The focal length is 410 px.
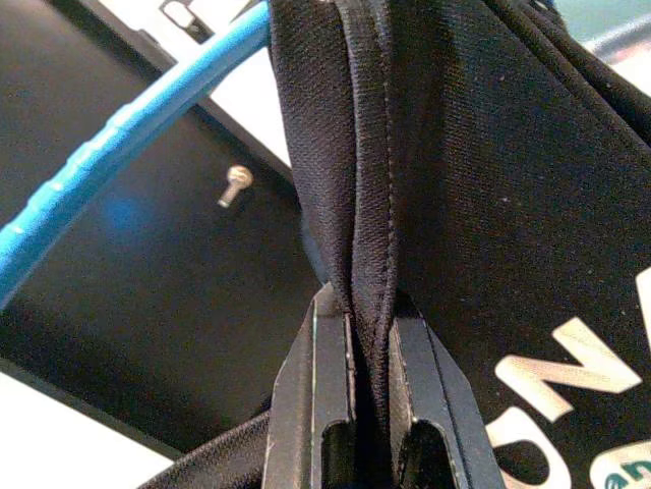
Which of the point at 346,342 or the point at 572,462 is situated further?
the point at 572,462

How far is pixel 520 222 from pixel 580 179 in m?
0.017

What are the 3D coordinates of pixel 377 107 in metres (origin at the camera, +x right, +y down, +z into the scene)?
(0.010, -0.024, 0.077)

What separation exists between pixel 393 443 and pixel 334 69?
0.068 meters

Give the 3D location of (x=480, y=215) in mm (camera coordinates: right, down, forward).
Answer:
(39, -5, 102)

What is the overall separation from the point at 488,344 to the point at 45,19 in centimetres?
110.8

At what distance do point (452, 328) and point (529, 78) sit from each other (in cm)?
6.6

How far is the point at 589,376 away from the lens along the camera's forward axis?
11.2 cm

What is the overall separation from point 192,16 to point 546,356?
3.282 ft

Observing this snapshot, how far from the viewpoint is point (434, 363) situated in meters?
0.070

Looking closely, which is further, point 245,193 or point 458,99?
point 245,193

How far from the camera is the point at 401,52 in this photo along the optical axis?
8.1 centimetres

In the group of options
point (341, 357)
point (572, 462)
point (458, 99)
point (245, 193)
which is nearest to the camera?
point (341, 357)

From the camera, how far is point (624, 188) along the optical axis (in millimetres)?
99

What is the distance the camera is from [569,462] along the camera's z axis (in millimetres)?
119

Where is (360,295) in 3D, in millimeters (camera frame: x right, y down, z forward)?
(7, 11, 79)

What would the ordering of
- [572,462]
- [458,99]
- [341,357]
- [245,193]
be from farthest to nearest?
1. [245,193]
2. [572,462]
3. [458,99]
4. [341,357]

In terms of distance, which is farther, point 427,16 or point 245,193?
point 245,193

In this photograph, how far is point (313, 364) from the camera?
0.073m

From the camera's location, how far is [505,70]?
9.2cm

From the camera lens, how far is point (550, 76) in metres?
0.093

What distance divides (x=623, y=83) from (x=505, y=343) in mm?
72

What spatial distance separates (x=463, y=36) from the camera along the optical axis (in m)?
0.090
